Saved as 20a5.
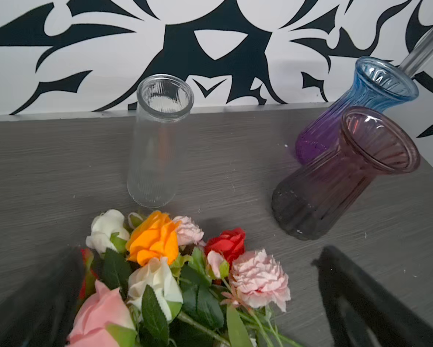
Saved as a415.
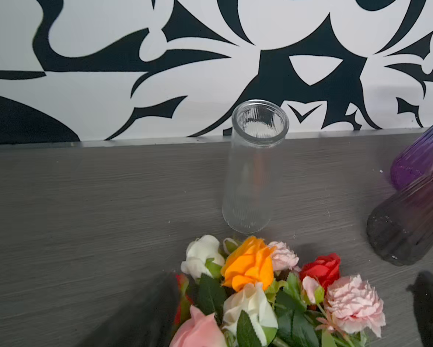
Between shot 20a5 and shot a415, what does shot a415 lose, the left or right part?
right

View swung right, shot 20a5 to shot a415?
no

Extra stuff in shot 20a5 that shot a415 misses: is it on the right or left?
right

